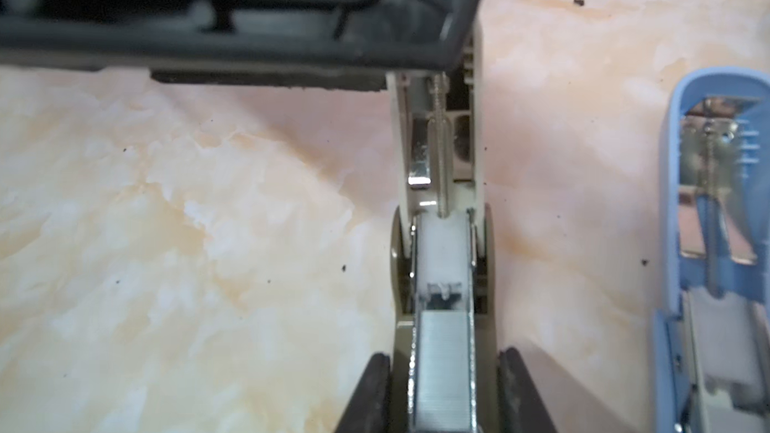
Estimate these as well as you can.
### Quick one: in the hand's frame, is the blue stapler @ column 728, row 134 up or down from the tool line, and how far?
Up 1.9 inches

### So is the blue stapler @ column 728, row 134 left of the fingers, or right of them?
Right

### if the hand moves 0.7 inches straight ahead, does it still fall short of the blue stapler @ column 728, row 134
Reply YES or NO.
YES

